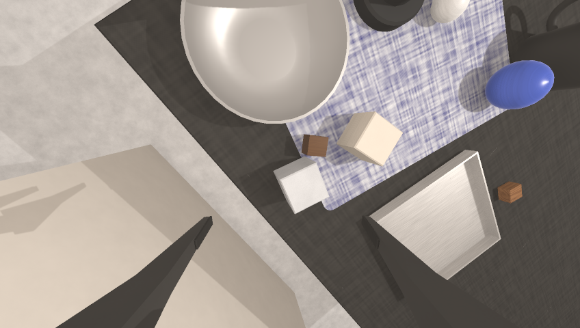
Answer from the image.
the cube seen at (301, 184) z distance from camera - 22.5 centimeters
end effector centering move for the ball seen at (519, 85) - 30.0 centimeters right, 10.2 centimeters up
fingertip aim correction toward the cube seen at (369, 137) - 9.3 centimeters right, 4.3 centimeters up
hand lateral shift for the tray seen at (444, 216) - 26.5 centimeters right
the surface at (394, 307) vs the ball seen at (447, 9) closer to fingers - the ball seen at (447, 9)
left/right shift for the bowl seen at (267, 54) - 2.2 centimeters left
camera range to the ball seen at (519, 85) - 26.4 centimeters
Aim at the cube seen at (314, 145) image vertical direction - up
